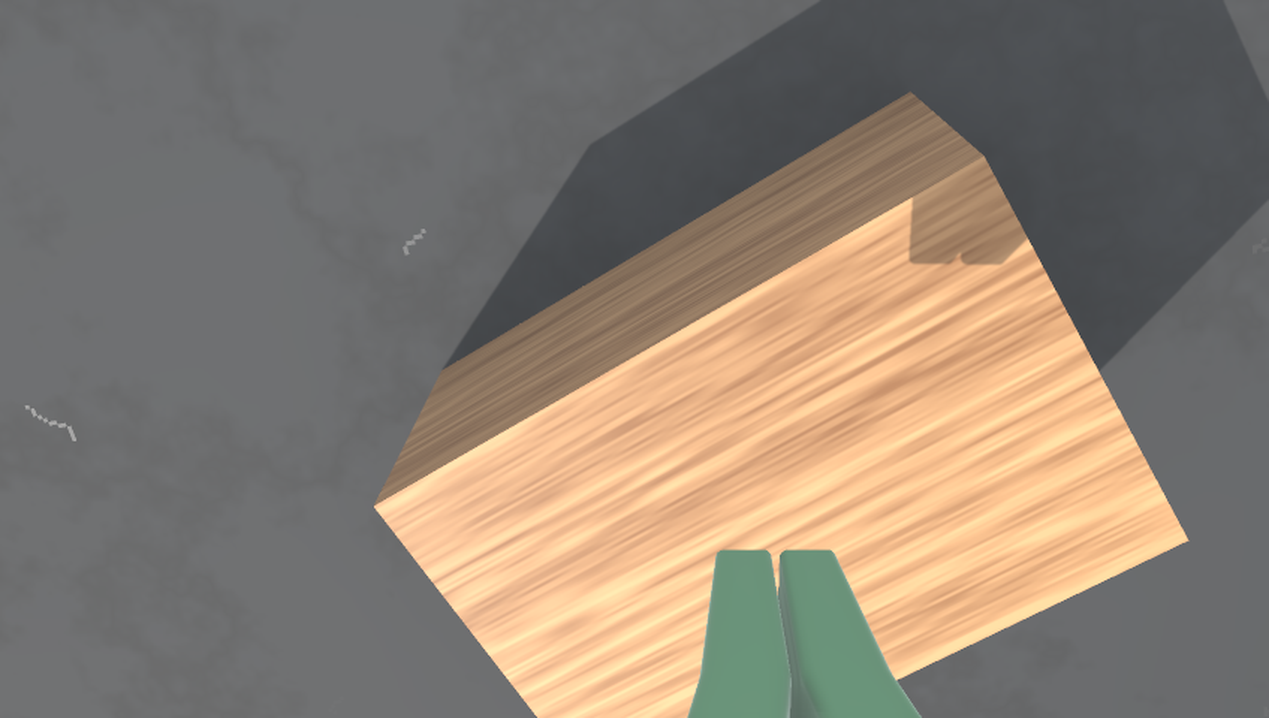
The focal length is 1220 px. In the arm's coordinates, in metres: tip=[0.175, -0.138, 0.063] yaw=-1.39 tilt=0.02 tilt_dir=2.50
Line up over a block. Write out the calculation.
Block: at (777, 425)
Where the gripper would land: (750, 448)
Offset right in the picture ≈ 0.004 m
Offset up in the picture ≈ 0.003 m
Picture right, in the arm's axes = (cos(yaw), sin(yaw)) = (cos(-1.39), sin(-1.39)) = (0.180, -0.984)
Picture up, in the arm's axes = (-sin(yaw), cos(yaw)) = (0.984, 0.180)
Move = offset right × picture right + offset up × picture up = 0.004 × (0.180, -0.984) + 0.003 × (0.984, 0.180) = (0.004, -0.003) m
New position = tip + move = (0.175, -0.138) + (0.004, -0.003) = (0.179, -0.141) m
Distance to move = √(0.004² + (-0.003)²) = 0.005 m
Lined up before moving (within 0.02 m)? 0.005 < 0.02, so yes
